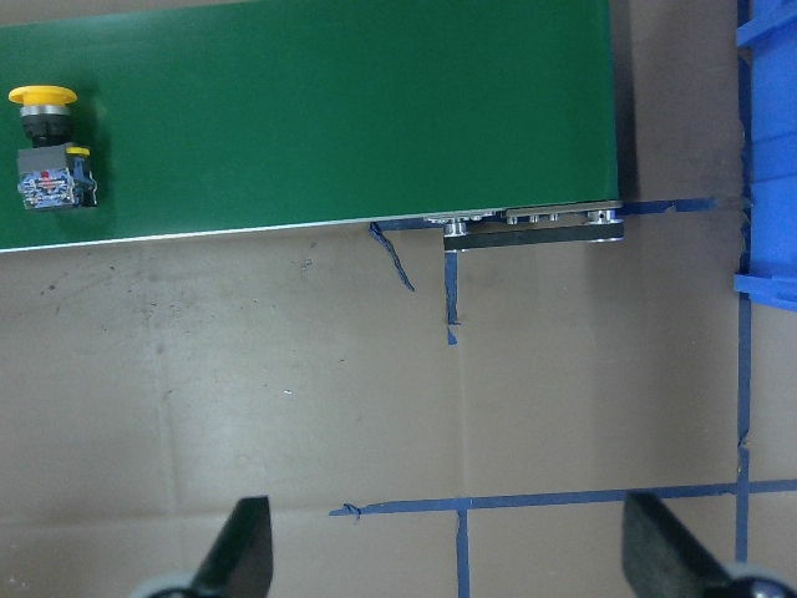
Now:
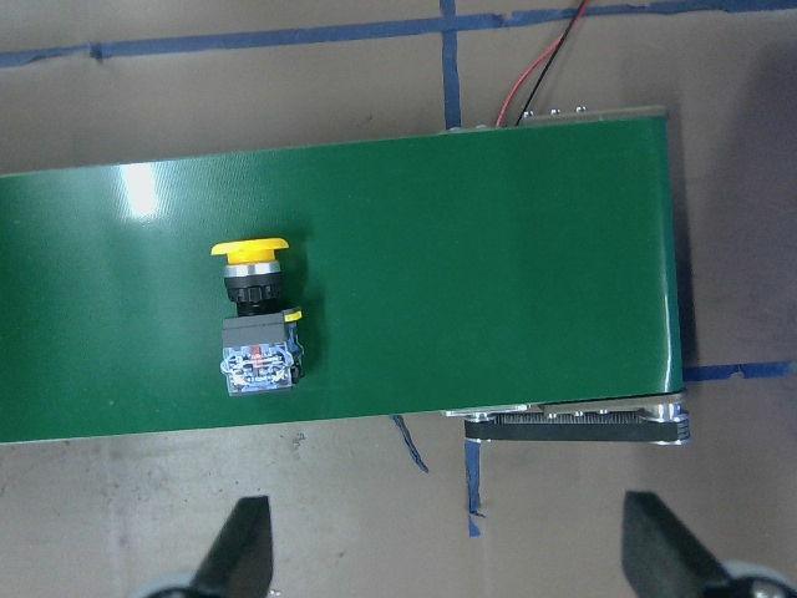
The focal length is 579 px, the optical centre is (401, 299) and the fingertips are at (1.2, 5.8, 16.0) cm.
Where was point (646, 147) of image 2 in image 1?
out of view
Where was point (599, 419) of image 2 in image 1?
[551, 223]
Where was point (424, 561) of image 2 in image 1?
[410, 365]
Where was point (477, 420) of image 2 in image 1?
[454, 235]
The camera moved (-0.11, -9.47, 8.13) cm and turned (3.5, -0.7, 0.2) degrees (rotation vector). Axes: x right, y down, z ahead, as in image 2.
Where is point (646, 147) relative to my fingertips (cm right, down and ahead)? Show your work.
Same point in image 1: out of view, so can't triangulate
Depth by eye: about 31.1 cm
Right of the camera = (x - centre x) * depth / focal length = (646 - 401) * 31.1 / 579 = 13.2 cm
Down from the camera = (y - centre y) * depth / focal length = (147 - 299) * 31.1 / 579 = -8.2 cm
Offset = (right, down, depth) - fingertips = (13.2, -8.2, 31.1) - (1.2, 5.8, 16.0) = (12.0, -14.0, 15.1) cm
If I closed now, would that point be between the fingertips? no
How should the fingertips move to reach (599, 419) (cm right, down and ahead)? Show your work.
Same point in image 1: (551, 223)
Lens distortion: small
Without the rotation = (551, 223) rotated by (-3.5, 0.7, -0.2) degrees = (557, 258)
Shift in y = 258 - 419 = -161 px
Pixels from centre = 258 - 299 = -41 px
Depth = (focal length * move down - pixels from centre * move ahead) / shift = (579 * (-9.47) - (-41) * 8.13) / (-161) = (-5483.13 - (-333.33)) / (-161) = -5149.8 / (-161) = 32.0 cm
Right of the camera = (x - centre x) * depth / focal length = (599 - 401) * 32.0 / 579 = 10.9 cm
Down from the camera = (y - centre y) * depth / focal length = (419 - 299) * 32.0 / 579 = 6.6 cm
Offset = (right, down, depth) - fingertips = (10.9, 6.6, 32.0) - (1.2, 5.8, 16.0) = (9.7, 0.8, 16.0) cm
If I closed now, would that point be between the fingertips? no
